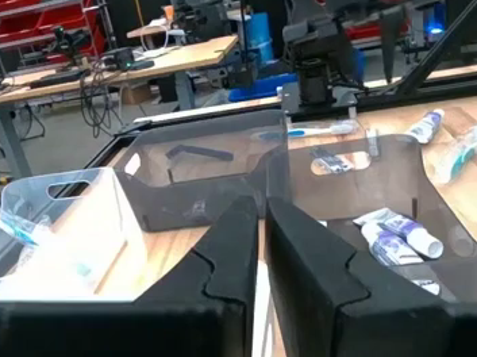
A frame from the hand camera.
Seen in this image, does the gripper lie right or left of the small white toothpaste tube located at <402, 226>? Left.
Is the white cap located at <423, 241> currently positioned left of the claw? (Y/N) N.
